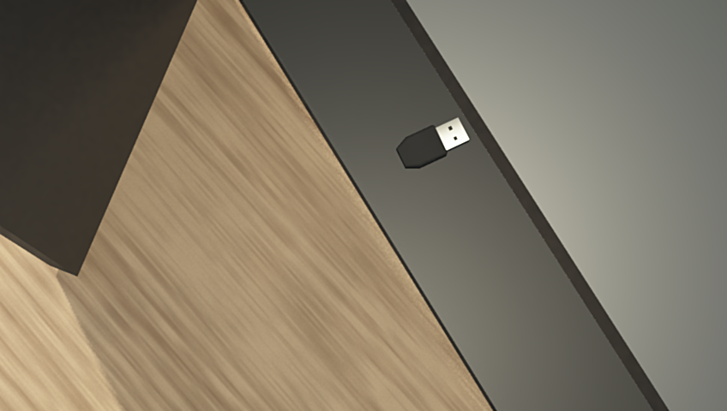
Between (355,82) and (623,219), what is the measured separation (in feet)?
1.105

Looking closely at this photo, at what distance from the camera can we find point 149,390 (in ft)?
2.073

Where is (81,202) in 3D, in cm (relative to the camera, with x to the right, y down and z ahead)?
(-12.2, -0.1, 59.5)

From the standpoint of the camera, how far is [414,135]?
24.84 inches

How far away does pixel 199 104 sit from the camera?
0.656m

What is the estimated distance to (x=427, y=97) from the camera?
642 mm

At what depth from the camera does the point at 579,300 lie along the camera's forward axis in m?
0.626

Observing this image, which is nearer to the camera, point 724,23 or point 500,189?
point 724,23

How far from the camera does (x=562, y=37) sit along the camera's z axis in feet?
1.069

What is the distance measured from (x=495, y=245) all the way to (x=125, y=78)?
18.2 centimetres

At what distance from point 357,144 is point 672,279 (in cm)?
33.3

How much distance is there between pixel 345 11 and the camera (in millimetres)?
649

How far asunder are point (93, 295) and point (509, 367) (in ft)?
0.639

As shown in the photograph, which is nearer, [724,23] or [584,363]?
[724,23]

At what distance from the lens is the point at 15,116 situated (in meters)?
0.467

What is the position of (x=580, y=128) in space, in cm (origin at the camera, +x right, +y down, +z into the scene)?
(5.1, -1.8, 32.2)

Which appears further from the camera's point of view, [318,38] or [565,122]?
[318,38]
